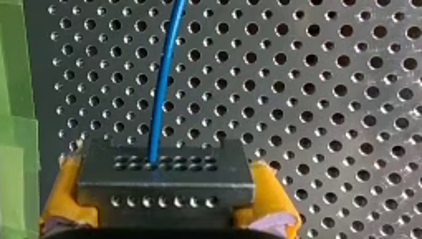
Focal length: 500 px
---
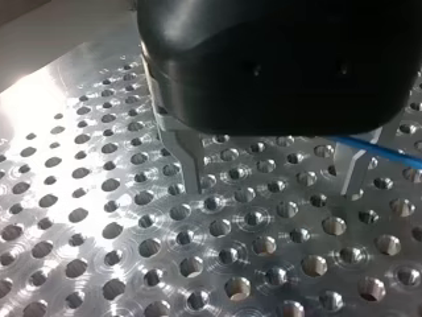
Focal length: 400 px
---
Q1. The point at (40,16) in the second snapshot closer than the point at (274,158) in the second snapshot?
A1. Nope

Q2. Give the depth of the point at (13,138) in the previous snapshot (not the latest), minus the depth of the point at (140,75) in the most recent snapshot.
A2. 0.143 m

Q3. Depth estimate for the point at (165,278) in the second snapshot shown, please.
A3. 0.148 m

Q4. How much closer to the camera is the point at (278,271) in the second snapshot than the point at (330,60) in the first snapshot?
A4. 0.201 m

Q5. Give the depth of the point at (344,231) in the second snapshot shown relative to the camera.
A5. 0.149 m

